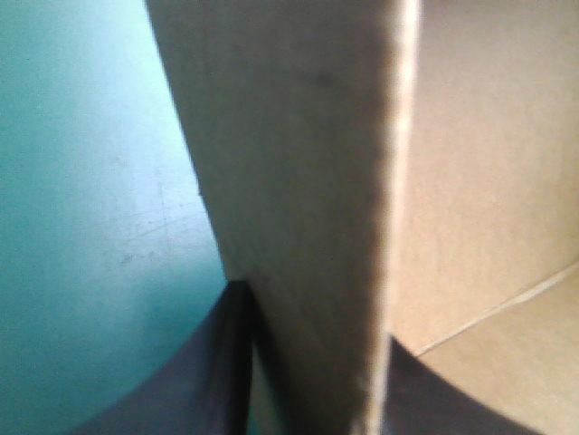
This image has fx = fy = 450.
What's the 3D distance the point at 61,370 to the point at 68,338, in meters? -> Looks like 0.021 meters.
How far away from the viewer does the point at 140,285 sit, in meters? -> The camera is 0.338 meters from the point at 140,285.
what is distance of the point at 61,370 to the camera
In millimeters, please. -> The camera is 308 millimeters from the point at 61,370.
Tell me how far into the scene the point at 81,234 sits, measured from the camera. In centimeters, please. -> 33.2 centimeters from the camera.
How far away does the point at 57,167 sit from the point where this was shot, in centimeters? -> It's 33.4 centimeters away.
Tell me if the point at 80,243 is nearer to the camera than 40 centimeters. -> Yes
